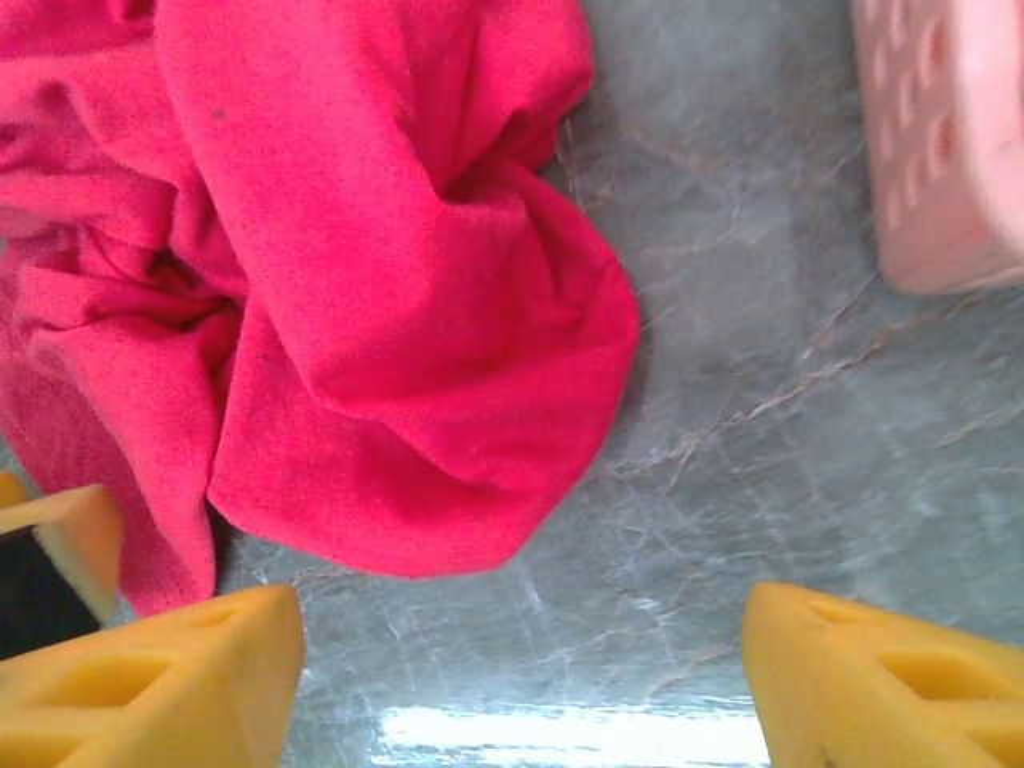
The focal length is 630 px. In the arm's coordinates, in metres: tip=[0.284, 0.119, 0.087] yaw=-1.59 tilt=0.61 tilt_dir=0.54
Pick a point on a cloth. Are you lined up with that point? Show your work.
Cloth: at (304, 304)
Spot straight below the gripper: (619, 530)
Error right in the image ≈ -0.052 m
Error up in the image ≈ 0.052 m
Image right, in the arm's axes = (cos(yaw), sin(yaw)) = (cos(-1.59), sin(-1.59)) = (-0.019, -1.000)
Image up, in the arm's axes = (-sin(yaw), cos(yaw)) = (1.000, -0.019)
Move = error right · image right + error up · image up = -0.052 · (-0.019, -1.000) + 0.052 · (1.000, -0.019) = (0.053, 0.051) m
New position = tip + move = (0.284, 0.119) + (0.053, 0.051) = (0.337, 0.170) m
Length of the move = √(0.053² + 0.051²) = 0.074 m
Lined up (within 0.02 m)? 0.074 ≥ 0.02, so no
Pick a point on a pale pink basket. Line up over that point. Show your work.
Pale pink basket: at (933, 216)
Spot straight below the gripper: (619, 530)
Error right in the image ≈ 0.059 m
Error up in the image ≈ 0.059 m
Image right, in the arm's axes = (cos(yaw), sin(yaw)) = (cos(-1.59), sin(-1.59)) = (-0.019, -1.000)
Image up, in the arm's axes = (-sin(yaw), cos(yaw)) = (1.000, -0.019)
Move = error right · image right + error up · image up = 0.059 · (-0.019, -1.000) + 0.059 · (1.000, -0.019) = (0.058, -0.060) m
New position = tip + move = (0.284, 0.119) + (0.058, -0.060) = (0.342, 0.059) m
Length of the move = √(0.058² + (-0.060)²) = 0.083 m
Lined up to begin with (within 0.02 m)? 0.083 ≥ 0.02, so no
